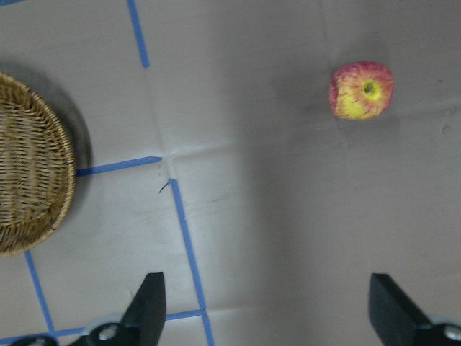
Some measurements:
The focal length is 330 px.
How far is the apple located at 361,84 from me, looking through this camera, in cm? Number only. 37.1
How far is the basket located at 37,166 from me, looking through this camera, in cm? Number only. 45.2
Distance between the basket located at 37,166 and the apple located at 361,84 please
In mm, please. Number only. 425
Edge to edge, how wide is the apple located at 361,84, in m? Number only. 0.070
